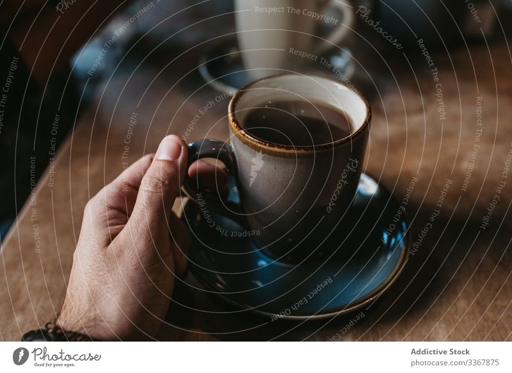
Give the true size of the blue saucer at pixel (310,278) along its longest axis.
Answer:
close to 13.8 centimetres
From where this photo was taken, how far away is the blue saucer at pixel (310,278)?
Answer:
Around 42.7 centimetres.
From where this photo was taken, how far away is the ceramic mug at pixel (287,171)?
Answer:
39.5 centimetres or so.
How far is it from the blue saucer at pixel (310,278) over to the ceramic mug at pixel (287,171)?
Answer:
I get 7.5 centimetres.
